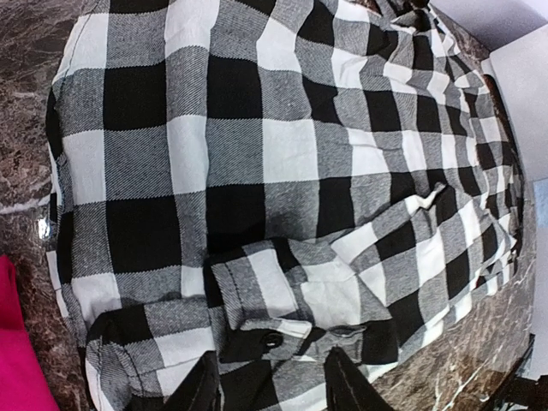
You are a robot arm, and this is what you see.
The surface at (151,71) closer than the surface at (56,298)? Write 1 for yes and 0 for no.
0
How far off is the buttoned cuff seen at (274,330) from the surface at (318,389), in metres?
around 0.075 metres
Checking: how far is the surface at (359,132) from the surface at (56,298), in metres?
around 0.241 metres
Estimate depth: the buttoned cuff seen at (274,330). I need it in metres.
around 0.150 metres
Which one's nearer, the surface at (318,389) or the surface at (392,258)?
the surface at (318,389)
